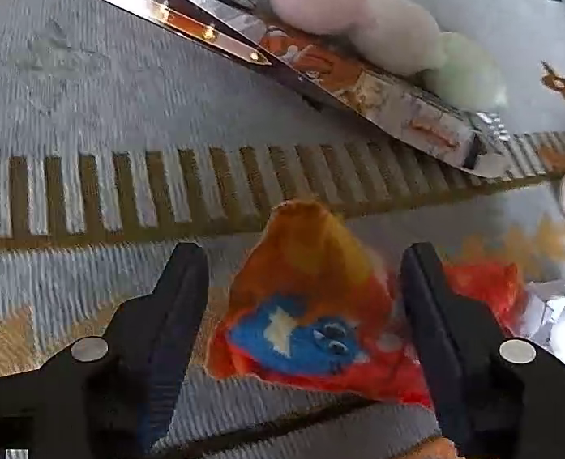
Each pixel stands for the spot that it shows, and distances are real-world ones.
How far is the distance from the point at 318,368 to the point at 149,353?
0.135 ft

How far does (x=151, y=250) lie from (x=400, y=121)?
10.4 cm

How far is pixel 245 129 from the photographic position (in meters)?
0.165

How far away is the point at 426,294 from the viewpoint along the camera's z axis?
9.8 centimetres

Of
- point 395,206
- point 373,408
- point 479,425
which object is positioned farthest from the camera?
point 395,206

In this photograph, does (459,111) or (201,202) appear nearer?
(201,202)

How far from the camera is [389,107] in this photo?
179 millimetres

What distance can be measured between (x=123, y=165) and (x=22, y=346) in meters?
0.061

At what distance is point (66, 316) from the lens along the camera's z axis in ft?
0.381

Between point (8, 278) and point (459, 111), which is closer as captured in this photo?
point (8, 278)

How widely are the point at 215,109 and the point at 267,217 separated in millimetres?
42

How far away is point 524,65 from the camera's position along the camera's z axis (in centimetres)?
27.3

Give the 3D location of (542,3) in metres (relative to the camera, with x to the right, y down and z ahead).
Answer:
(0.218, -0.179, 0.343)

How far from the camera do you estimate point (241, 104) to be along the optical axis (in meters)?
0.170

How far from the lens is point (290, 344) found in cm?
10.8

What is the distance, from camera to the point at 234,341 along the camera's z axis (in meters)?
0.108

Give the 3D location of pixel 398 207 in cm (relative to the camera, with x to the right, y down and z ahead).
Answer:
(4.1, -0.7, 17.6)
